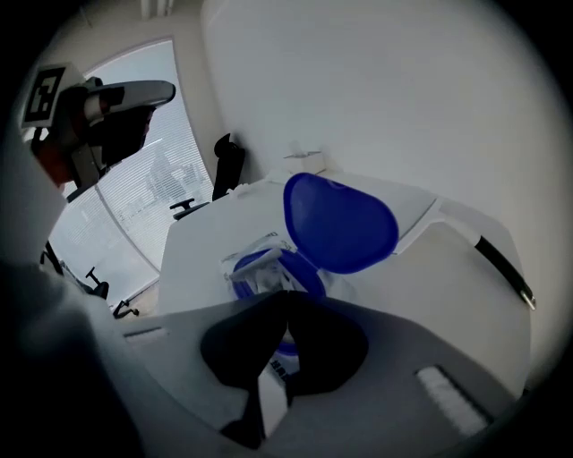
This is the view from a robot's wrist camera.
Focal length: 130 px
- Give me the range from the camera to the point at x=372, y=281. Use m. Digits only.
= 0.128
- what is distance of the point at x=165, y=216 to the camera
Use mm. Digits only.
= 1084
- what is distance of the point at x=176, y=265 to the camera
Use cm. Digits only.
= 21.3
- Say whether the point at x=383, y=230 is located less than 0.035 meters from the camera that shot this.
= Nope.
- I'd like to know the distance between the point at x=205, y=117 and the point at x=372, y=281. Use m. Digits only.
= 1.595
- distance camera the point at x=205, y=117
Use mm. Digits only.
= 934
